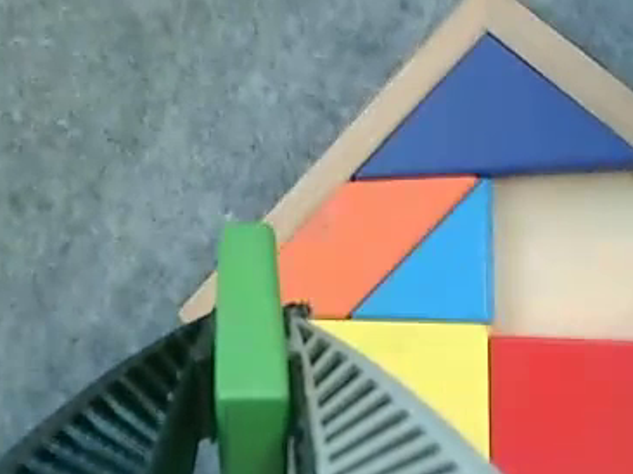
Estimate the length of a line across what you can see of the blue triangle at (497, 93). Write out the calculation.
Actual span ~ 3.3 cm
Endpoints: (497, 40), (499, 175)
Span in pixels = sqrt((499 - 497)**2 + (175 - 40)**2) = 135 px
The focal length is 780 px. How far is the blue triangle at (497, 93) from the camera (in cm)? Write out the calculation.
Distance = focal length * actual span / span in pixels = 780 * 3.3 / 135 = 19.1 cm
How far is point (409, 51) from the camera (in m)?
0.211
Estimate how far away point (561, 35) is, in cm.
19.4
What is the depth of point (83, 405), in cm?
10.2
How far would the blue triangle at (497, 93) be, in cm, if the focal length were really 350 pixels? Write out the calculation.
Distance = focal length * actual span / span in pixels = 350 * 3.3 / 135 = 8.6 cm
